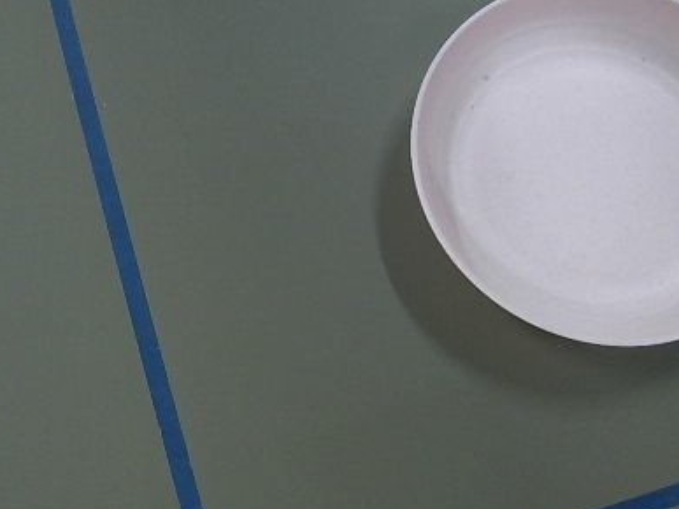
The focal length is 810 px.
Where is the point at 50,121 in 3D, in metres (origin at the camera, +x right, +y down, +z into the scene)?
(-0.153, -0.070, 0.432)

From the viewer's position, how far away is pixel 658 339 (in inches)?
15.32

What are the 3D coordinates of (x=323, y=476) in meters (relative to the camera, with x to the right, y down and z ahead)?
(-0.008, 0.107, 0.387)

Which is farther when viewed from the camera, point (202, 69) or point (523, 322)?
point (202, 69)

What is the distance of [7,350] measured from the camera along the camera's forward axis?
1.296 ft

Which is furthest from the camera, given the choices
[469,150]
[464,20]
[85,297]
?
[464,20]

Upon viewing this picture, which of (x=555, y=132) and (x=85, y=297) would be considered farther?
(x=555, y=132)

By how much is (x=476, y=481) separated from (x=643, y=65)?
24.5 cm

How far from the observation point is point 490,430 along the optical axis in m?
0.40

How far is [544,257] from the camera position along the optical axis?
42.3cm

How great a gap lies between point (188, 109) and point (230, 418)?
0.17 meters

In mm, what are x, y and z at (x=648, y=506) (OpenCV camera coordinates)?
(150, 122, 392)

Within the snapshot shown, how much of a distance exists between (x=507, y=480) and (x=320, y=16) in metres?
0.27

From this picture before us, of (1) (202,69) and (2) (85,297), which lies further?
(1) (202,69)

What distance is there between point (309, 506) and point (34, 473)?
0.13 m

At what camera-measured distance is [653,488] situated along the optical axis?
1.296 ft

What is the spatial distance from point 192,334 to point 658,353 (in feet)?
0.78

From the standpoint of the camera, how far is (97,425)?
38.7cm

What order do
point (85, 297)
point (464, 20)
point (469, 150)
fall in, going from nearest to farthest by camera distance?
point (85, 297), point (469, 150), point (464, 20)

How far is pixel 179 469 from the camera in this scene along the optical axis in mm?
384

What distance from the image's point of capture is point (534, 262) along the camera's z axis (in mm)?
422

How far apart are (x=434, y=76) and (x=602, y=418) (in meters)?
0.19

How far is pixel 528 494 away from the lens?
0.39 metres
